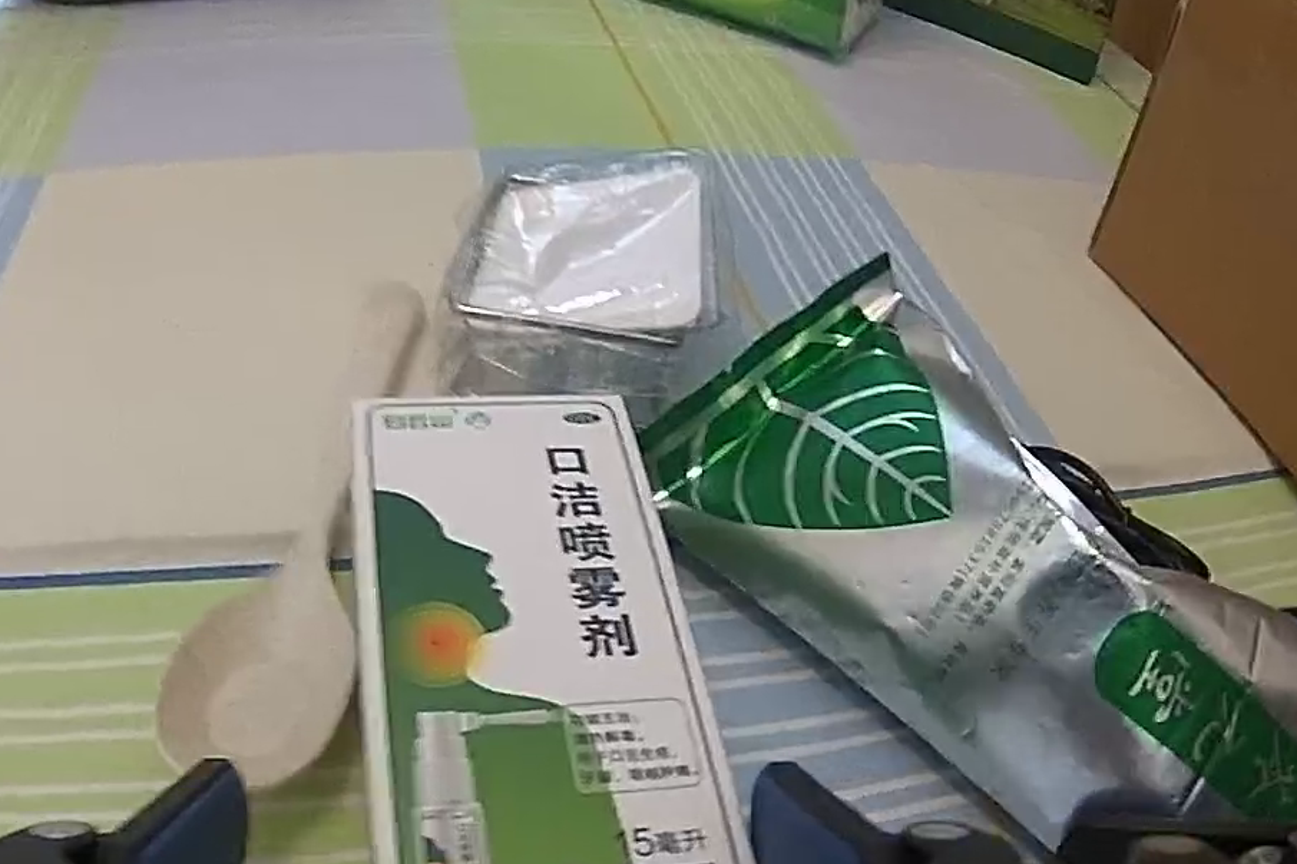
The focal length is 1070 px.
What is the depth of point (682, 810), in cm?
15.4
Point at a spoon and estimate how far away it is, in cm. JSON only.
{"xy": [262, 678], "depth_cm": 19.7}
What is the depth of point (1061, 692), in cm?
17.4
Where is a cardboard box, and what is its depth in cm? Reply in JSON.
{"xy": [1274, 166], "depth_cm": 25.1}
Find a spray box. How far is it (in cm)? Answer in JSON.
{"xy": [558, 838], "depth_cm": 14.9}
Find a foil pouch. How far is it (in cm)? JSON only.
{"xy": [844, 470], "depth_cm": 20.4}
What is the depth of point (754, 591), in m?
0.217
